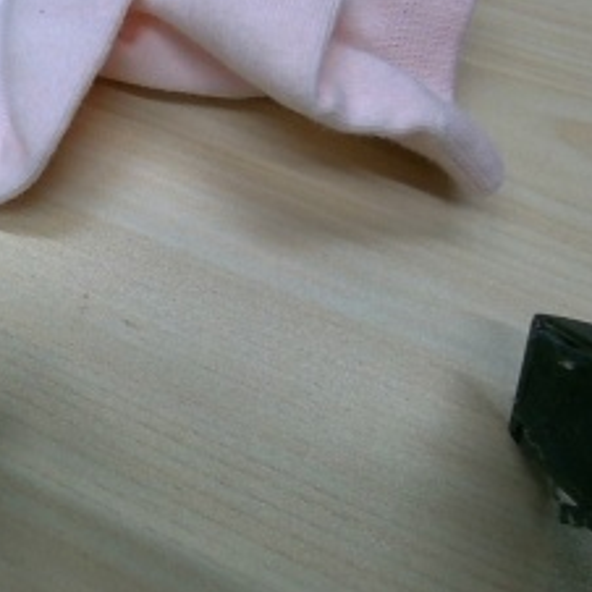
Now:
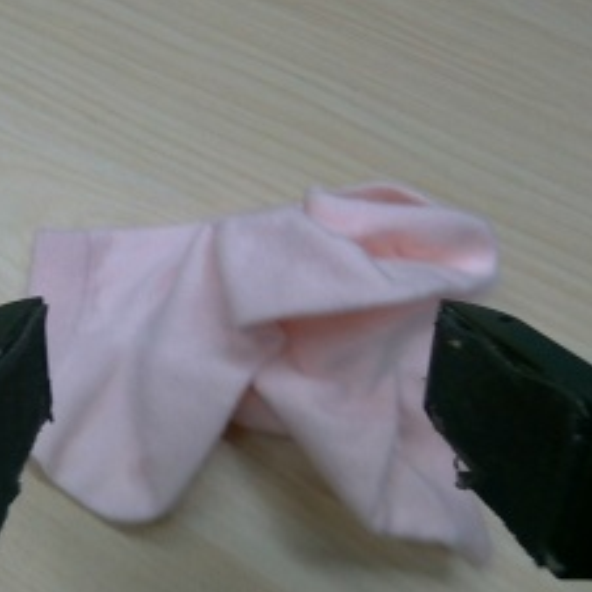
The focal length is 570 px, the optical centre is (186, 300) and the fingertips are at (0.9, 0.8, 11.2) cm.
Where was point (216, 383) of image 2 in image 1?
[94, 1]
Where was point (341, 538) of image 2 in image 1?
[301, 205]
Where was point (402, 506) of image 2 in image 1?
[359, 93]
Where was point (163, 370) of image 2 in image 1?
[27, 6]
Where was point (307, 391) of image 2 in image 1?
out of view
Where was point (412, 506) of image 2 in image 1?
[375, 93]
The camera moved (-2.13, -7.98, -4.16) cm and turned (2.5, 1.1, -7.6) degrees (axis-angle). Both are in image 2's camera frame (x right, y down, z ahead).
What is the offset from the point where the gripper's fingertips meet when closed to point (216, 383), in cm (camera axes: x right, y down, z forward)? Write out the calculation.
In image 1: (94, 1)
Lens distortion: small
Corrected for the turn = (94, 1) rotated by (-2.5, -1.1, 7.6) degrees = (123, 21)
Disparity in y = 21 - 383 = -362 px
Pixels from centre = 21 - 300 = -279 px
Depth = (focal length * move down - pixels from centre * move ahead) / disparity = (570 * (-7.98) - (-279) * (-4.16)) / (-362) = (-4548.6 - 1160.64) / (-362) = -5709.24 / (-362) = 15.8 cm
Right of the camera = (x - centre x) * depth / focal length = (216 - 186) * 15.8 / 570 = 0.8 cm
Down from the camera = (y - centre y) * depth / focal length = (383 - 300) * 15.8 / 570 = 2.3 cm
Offset = (right, down, depth) - fingertips = (0.8, 2.3, 15.8) - (0.9, 0.8, 11.2) = (-0.1, 1.5, 4.6) cm
Is that point where the fingertips would close? no
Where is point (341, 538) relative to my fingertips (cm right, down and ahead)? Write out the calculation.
In image 1: (301, 205)
Lens distortion: small
Corrected for the turn = (301, 205) rotated by (-2.5, -1.1, 7.6) degrees = (299, 246)
Disparity in y = 246 - 538 = -292 px
Pixels from centre = 246 - 300 = -54 px
Depth = (focal length * move down - pixels from centre * move ahead) / disparity = (570 * (-7.98) - (-54) * (-4.16)) / (-292) = (-4548.6 - 224.64) / (-292) = -4773.24 / (-292) = 16.3 cm
Right of the camera = (x - centre x) * depth / focal length = (341 - 186) * 16.3 / 570 = 4.4 cm
Down from the camera = (y - centre y) * depth / focal length = (538 - 300) * 16.3 / 570 = 6.8 cm
Offset = (right, down, depth) - fingertips = (4.4, 6.8, 16.3) - (0.9, 0.8, 11.2) = (3.5, 6.0, 5.1) cm
Is that point where the fingertips would close? no
